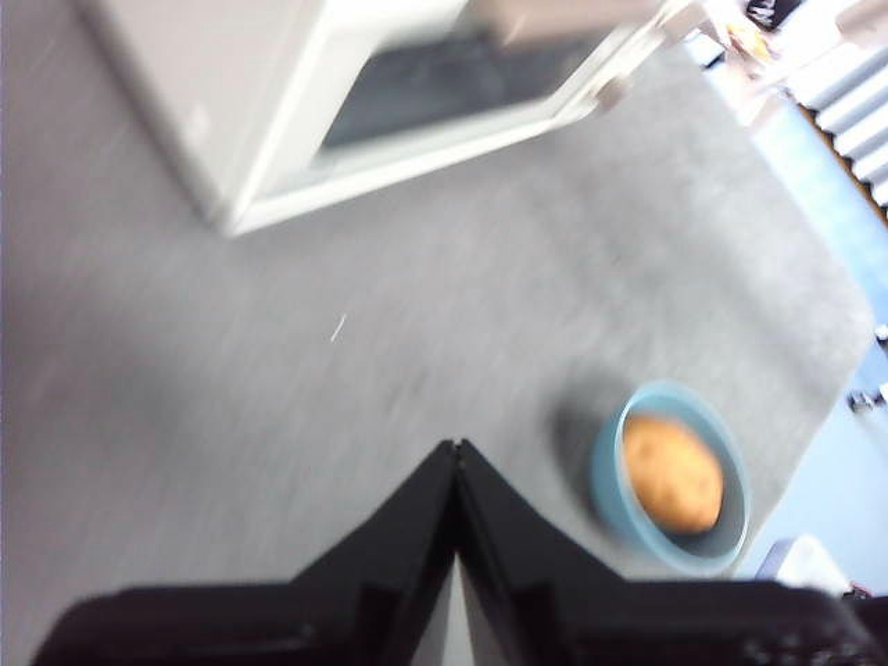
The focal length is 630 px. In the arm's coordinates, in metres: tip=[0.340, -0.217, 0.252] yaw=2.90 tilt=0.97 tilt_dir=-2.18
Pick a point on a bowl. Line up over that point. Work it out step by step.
Bowl: at (611, 473)
Where the gripper would land: (230, 615)
Offset right in the picture ≈ 0.211 m
Offset up in the picture ≈ 0.087 m
Picture right, in the arm's axes = (cos(yaw), sin(yaw)) = (cos(2.90), sin(2.90)) = (-0.971, 0.239)
Picture up, in the arm's axes = (-sin(yaw), cos(yaw)) = (-0.239, -0.971)
Move = offset right * picture right + offset up * picture up = 0.211 * (-0.971, 0.239) + 0.087 * (-0.239, -0.971) = (-0.226, -0.034) m
Target = tip + move = (0.340, -0.217) + (-0.226, -0.034) = (0.114, -0.251) m
Distance to move = sqrt((-0.226)^2 + (-0.034)^2) = 0.229 m
Lined up before moving (within 0.02 m)? 0.229 >= 0.02, so no
